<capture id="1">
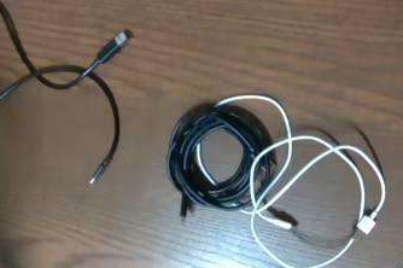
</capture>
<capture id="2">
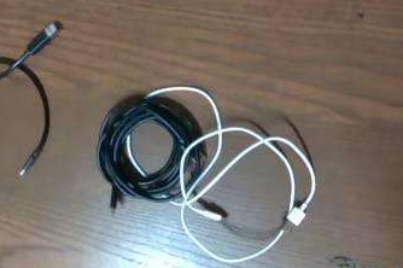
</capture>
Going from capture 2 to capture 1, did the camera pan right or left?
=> left
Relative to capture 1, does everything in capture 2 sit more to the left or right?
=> left
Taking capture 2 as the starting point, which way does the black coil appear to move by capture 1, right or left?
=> right
